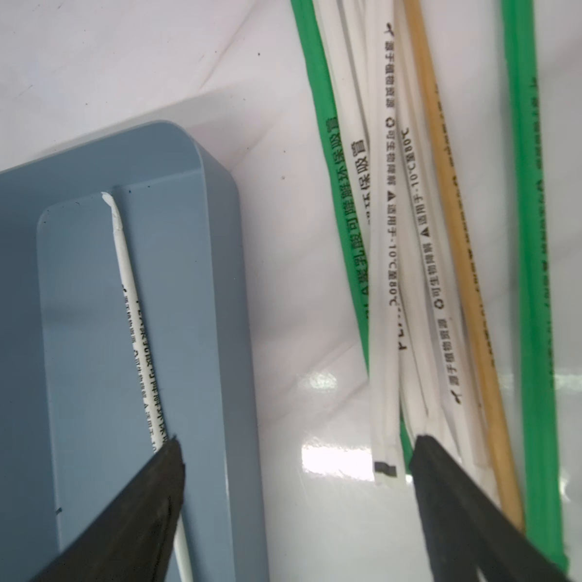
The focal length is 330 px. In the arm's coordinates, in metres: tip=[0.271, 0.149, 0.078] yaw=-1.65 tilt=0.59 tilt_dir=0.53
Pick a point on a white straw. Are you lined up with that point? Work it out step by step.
White straw: pixel (137, 328)
Spot straight below the gripper: (351, 398)
Error right in the image ~ -0.128 m
Error up in the image ~ 0.026 m
Image right, in the arm's axes = (cos(yaw), sin(yaw)) = (cos(-1.65), sin(-1.65)) = (-0.079, -0.997)
Image up, in the arm's axes = (-sin(yaw), cos(yaw)) = (0.997, -0.079)
Move = error right * image right + error up * image up = -0.128 * (-0.079, -0.997) + 0.026 * (0.997, -0.079) = (0.036, 0.126) m
Goal = tip + move = (0.271, 0.149) + (0.036, 0.126) = (0.307, 0.275) m
Length of the move = sqrt(0.036**2 + 0.126**2) = 0.131 m
Lined up (within 0.02 m)? 0.131 >= 0.02, so no
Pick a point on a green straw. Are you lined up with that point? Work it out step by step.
Green straw: pixel (538, 384)
Spot straight below the gripper: (351, 398)
Error right in the image ~ 0.076 m
Error up in the image ~ 0.015 m
Image right, in the arm's axes = (cos(yaw), sin(yaw)) = (cos(-1.65), sin(-1.65)) = (-0.079, -0.997)
Image up, in the arm's axes = (-sin(yaw), cos(yaw)) = (0.997, -0.079)
Move = error right * image right + error up * image up = 0.076 * (-0.079, -0.997) + 0.015 * (0.997, -0.079) = (0.009, -0.077) m
Goal = tip + move = (0.271, 0.149) + (0.009, -0.077) = (0.280, 0.072) m
Length of the move = sqrt(0.009**2 + (-0.077)**2) = 0.078 m
Lined up (within 0.02 m)? 0.078 >= 0.02, so no
